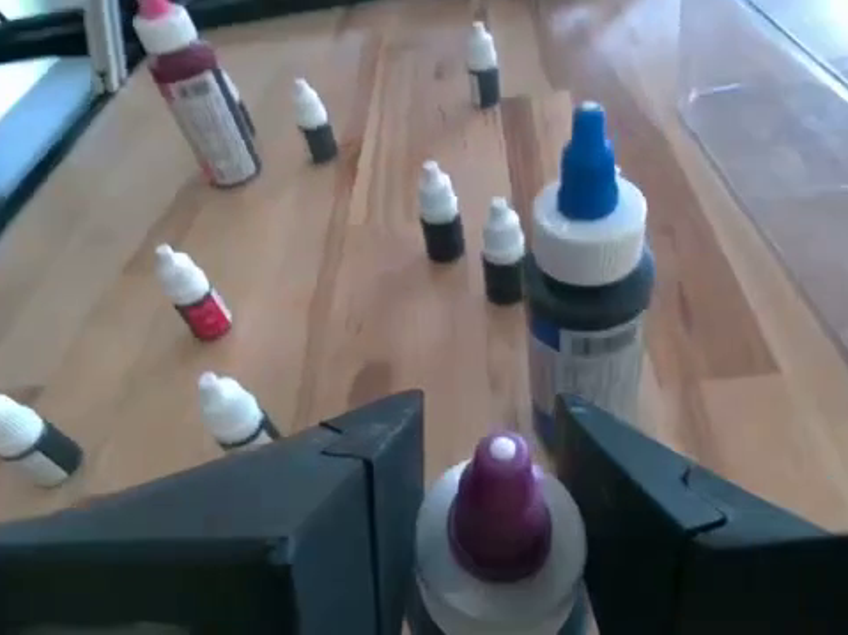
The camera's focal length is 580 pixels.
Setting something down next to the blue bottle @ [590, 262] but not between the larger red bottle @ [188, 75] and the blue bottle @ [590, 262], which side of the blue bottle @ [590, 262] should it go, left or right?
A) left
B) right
B

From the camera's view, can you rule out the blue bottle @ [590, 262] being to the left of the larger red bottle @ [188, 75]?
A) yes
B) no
A

